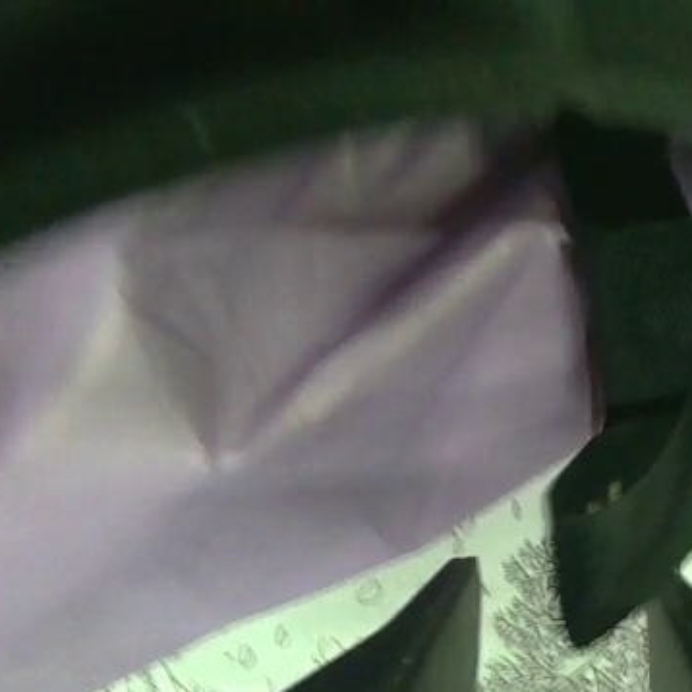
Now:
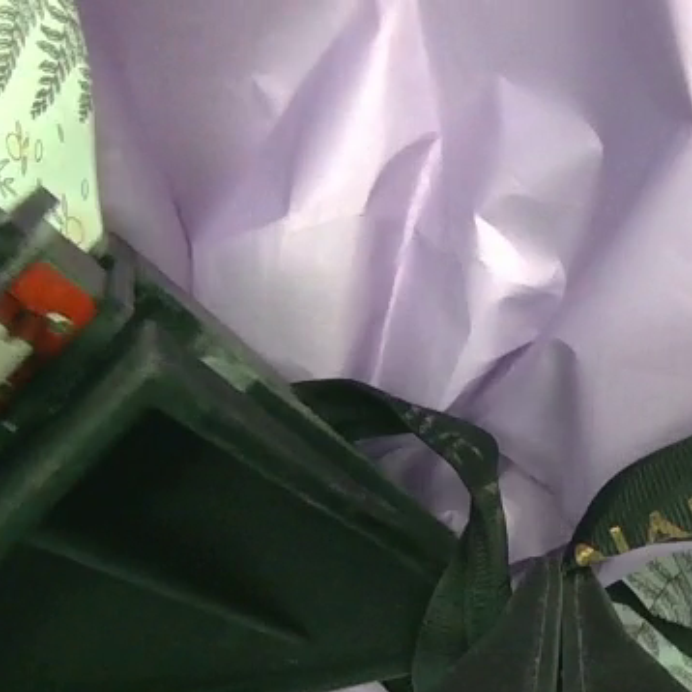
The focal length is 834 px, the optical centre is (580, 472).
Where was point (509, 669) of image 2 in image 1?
on the gripper
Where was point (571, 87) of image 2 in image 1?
out of view
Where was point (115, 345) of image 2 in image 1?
moved
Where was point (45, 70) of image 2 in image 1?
out of view
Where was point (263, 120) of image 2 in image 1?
out of view
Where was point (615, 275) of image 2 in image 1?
out of view
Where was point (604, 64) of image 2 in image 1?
out of view
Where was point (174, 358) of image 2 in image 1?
moved
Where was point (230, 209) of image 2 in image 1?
out of view
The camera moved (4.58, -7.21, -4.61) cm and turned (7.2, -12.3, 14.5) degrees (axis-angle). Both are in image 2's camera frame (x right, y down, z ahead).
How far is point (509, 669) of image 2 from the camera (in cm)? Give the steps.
Match in image 1: it moves with the camera, so can't triangulate
Depth ≈ 9.4 cm
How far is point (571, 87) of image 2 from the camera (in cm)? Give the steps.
Match in image 1: out of view, so can't triangulate
Depth ≈ 14.3 cm
